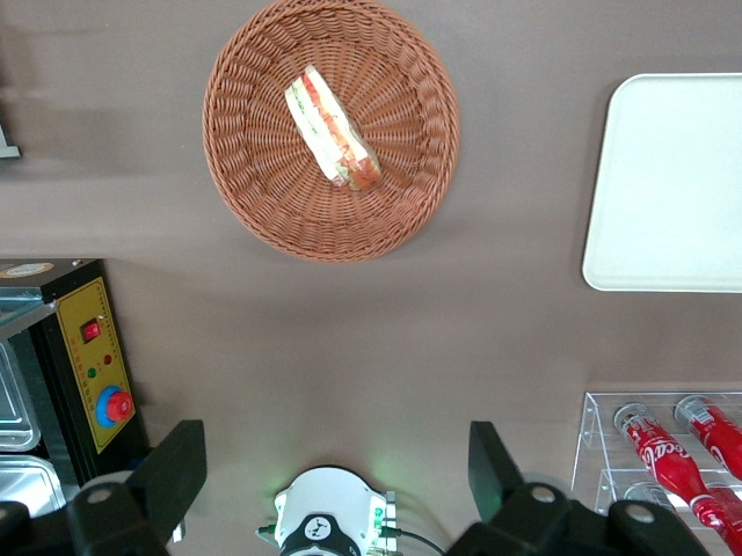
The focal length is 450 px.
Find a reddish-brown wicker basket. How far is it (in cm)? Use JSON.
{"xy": [377, 63], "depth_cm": 51.6}
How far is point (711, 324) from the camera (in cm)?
62.1
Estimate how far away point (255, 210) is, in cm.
55.8
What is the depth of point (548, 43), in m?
0.512
